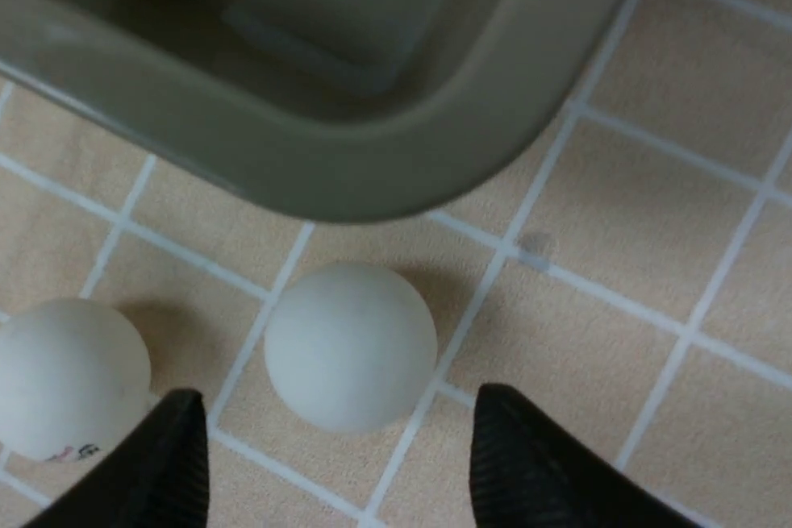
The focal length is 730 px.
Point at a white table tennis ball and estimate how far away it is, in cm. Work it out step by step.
Position in the image: (351, 329)
Endpoints: (264, 348), (436, 348)
Apparent size = 436 - 264 = 172 px
Physical size ≈ 3.9 cm
Distance from the camera = focal length · physical size / apparent size = 730 · 3.9 / 172 = 16.6 cm
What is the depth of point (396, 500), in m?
0.19
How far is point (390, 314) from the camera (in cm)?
15.9
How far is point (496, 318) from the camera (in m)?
0.18
